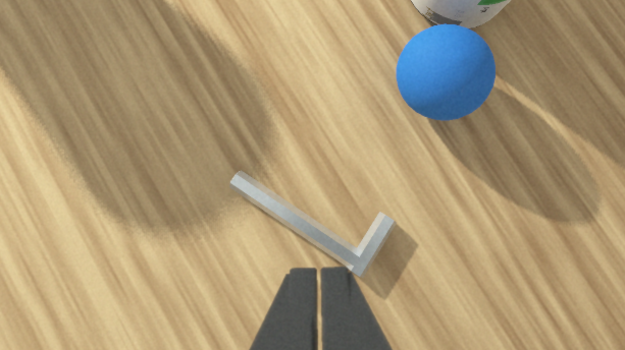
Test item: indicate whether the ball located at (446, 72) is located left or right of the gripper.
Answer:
Right
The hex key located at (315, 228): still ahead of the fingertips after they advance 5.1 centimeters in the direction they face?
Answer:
Yes
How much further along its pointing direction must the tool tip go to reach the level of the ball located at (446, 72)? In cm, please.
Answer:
7.3 centimeters
